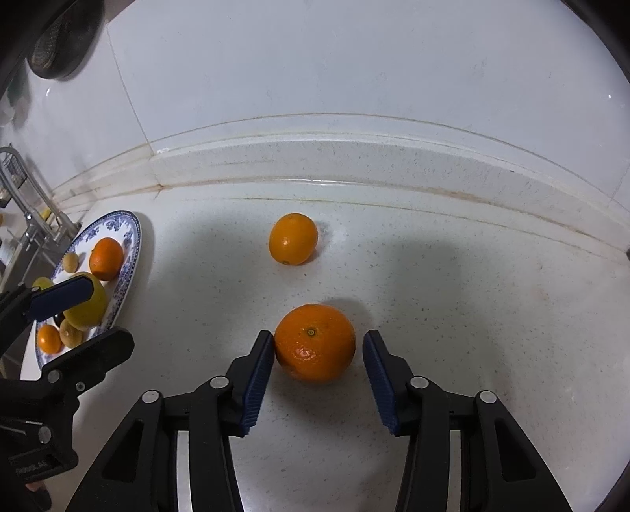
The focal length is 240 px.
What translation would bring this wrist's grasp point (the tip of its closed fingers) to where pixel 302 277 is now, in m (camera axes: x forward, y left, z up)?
(0.032, 0.012, 0.032)

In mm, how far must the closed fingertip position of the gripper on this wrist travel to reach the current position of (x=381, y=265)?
66

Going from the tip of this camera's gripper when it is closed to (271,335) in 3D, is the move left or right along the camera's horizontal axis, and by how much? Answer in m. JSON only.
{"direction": "left", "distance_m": 0.024}

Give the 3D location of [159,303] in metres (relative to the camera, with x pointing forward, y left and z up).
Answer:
(0.158, 0.123, -0.025)

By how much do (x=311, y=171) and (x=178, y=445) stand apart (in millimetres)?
238

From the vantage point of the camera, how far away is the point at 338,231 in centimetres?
18.1

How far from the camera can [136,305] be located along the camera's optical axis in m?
0.16

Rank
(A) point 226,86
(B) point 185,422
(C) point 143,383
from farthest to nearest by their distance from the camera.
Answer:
(A) point 226,86 > (C) point 143,383 > (B) point 185,422

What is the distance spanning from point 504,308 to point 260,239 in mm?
190

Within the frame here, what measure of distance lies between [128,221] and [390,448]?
309 mm

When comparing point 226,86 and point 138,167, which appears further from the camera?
point 138,167

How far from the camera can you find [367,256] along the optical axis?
16.6 cm

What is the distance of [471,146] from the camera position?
6.28 inches

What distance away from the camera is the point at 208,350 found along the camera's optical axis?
136mm

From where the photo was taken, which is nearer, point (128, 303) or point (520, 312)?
point (520, 312)

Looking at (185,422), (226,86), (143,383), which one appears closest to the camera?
(185,422)

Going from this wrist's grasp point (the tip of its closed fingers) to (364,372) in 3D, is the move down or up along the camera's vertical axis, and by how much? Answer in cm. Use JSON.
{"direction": "down", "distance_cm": 1.9}

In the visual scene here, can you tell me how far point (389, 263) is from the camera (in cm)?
16.2

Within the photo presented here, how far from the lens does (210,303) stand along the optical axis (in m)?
0.15

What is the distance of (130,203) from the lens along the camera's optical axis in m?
0.25

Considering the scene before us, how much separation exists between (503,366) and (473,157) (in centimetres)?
16.5

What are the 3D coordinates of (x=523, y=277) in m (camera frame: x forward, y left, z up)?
(0.143, -0.164, -0.006)

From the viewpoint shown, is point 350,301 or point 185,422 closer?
point 185,422

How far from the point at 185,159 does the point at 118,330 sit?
20.8cm

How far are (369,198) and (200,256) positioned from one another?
0.15 m

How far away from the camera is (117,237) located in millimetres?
200

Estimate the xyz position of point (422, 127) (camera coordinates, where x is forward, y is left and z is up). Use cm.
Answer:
(16.3, -8.6, 11.9)
